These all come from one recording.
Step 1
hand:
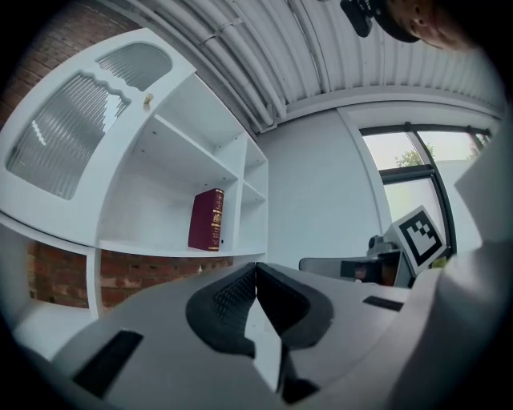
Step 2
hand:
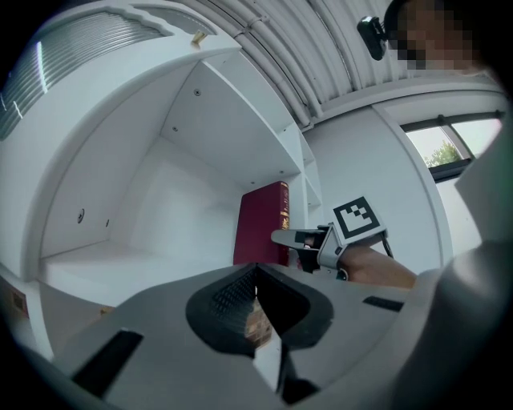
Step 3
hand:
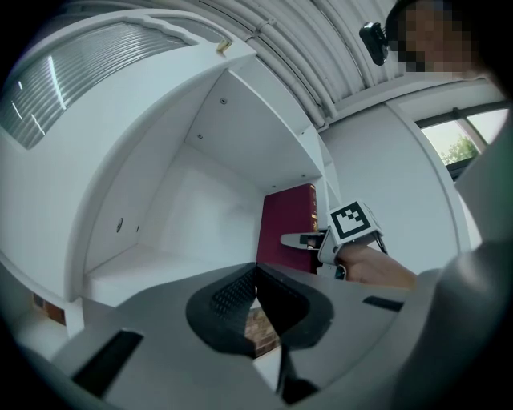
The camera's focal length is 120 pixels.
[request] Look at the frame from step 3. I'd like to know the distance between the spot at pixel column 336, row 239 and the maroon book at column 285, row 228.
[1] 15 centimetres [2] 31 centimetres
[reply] [1] 15 centimetres
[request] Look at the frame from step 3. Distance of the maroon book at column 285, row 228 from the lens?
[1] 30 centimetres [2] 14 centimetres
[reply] [1] 30 centimetres
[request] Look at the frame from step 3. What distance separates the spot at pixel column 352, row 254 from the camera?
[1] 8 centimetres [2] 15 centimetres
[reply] [2] 15 centimetres
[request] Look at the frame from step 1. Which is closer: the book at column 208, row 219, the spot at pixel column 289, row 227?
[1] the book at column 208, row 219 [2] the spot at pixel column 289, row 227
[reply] [1] the book at column 208, row 219
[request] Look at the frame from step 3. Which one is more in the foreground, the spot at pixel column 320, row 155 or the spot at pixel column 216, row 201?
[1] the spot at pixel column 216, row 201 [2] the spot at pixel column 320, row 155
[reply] [1] the spot at pixel column 216, row 201
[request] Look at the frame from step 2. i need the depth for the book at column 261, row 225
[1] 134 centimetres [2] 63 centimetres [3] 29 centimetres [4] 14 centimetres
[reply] [3] 29 centimetres
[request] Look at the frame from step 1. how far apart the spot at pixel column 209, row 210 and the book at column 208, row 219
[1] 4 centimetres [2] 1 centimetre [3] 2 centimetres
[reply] [1] 4 centimetres
